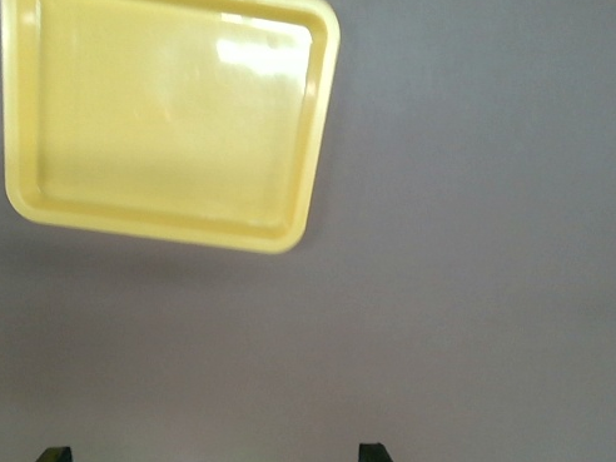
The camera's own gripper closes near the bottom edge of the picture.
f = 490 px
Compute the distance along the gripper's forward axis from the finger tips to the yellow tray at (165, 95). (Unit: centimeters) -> 38.3 cm forward.
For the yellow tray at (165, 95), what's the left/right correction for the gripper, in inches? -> It comes to 2.9 in left.
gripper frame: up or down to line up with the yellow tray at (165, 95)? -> You'd move up.
